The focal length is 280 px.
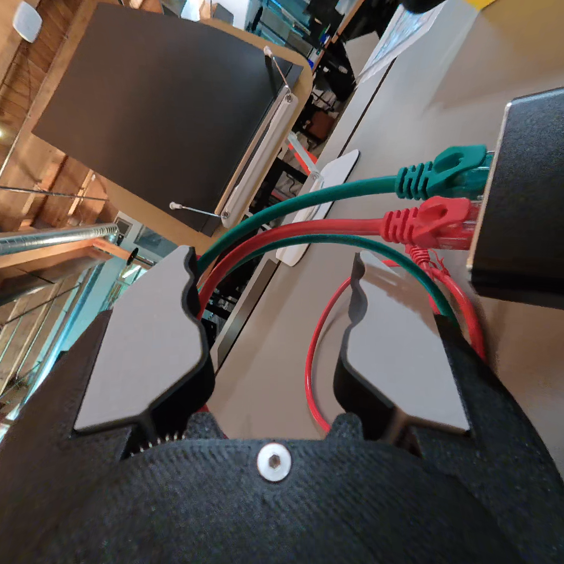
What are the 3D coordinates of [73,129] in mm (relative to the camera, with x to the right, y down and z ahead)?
(-374, -276, 491)

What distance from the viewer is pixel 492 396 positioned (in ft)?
0.217

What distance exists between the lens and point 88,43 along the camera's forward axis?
502 mm

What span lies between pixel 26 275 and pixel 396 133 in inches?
201.84

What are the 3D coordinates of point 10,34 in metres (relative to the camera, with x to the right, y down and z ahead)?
(-2.374, -2.179, 2.355)

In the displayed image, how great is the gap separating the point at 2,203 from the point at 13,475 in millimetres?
5201

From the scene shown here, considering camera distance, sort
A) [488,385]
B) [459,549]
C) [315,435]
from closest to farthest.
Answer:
[459,549]
[488,385]
[315,435]

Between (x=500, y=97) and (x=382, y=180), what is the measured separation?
21.9 cm

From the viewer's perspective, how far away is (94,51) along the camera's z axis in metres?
0.495

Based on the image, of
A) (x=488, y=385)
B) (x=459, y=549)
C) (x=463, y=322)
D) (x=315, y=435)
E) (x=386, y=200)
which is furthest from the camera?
(x=386, y=200)

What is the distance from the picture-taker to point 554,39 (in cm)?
20.3

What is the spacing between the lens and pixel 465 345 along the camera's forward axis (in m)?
0.079

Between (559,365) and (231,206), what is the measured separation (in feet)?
1.206

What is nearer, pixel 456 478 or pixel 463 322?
pixel 456 478

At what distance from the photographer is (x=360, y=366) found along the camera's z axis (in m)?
0.073

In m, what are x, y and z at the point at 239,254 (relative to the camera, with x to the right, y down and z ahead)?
(-0.019, -0.013, 0.125)

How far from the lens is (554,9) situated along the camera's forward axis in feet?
0.709

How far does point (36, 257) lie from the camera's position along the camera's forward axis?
424.6 cm

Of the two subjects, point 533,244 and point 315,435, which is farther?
point 315,435

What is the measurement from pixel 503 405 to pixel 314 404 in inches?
7.95

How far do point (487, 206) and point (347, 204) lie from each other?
1.157 feet

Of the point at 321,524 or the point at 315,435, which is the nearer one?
the point at 321,524

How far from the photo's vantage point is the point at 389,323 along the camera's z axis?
0.281 feet
